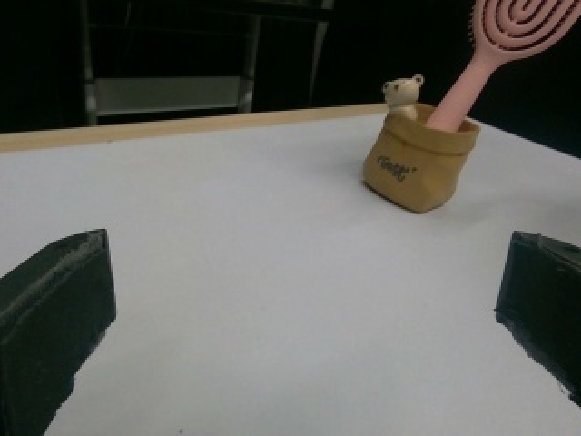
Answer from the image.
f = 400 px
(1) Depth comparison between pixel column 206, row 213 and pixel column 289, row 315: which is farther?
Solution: Pixel column 206, row 213
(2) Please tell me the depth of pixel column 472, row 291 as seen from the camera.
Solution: 277mm
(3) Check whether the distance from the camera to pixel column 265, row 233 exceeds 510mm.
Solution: No
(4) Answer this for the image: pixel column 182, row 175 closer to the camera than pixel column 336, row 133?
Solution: Yes
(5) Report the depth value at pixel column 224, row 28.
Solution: 1759mm
